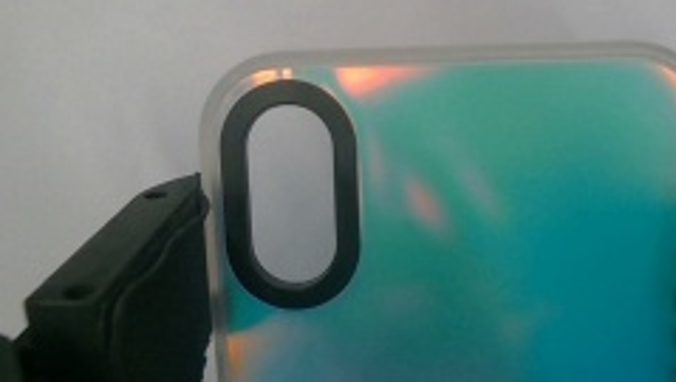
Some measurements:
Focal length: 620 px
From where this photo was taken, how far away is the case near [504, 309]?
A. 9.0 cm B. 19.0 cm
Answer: A
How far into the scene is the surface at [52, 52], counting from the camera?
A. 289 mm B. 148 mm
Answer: B
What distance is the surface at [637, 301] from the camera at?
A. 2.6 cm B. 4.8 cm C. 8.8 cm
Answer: C
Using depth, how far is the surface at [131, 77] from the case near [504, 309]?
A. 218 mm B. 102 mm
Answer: B
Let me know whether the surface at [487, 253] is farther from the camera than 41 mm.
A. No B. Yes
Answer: B
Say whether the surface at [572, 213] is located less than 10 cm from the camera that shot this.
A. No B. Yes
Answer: B
